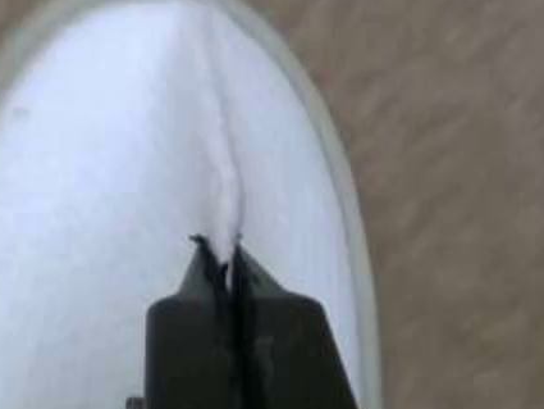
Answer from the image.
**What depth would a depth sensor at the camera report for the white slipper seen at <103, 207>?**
152 mm

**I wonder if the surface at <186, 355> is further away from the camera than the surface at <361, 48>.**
no

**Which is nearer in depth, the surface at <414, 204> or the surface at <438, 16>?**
the surface at <414, 204>

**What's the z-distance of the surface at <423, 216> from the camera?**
206 mm

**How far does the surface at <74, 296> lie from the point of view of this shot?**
145 mm

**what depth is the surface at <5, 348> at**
141 mm

